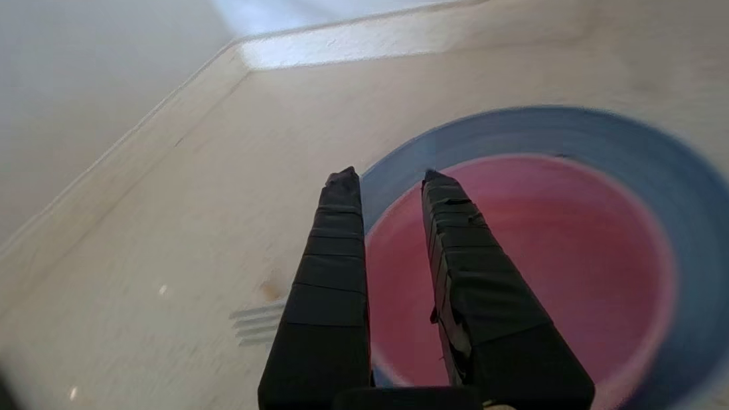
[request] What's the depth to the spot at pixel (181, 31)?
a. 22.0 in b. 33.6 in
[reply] a
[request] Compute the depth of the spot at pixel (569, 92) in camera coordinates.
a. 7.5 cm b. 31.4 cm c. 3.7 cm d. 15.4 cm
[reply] b
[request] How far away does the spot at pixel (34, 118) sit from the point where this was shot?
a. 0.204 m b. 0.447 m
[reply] b
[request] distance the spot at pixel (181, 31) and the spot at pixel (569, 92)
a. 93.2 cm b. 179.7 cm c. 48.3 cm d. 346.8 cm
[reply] c
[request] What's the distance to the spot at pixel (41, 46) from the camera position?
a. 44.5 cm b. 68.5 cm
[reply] a
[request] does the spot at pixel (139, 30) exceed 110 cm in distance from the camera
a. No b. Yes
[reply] a
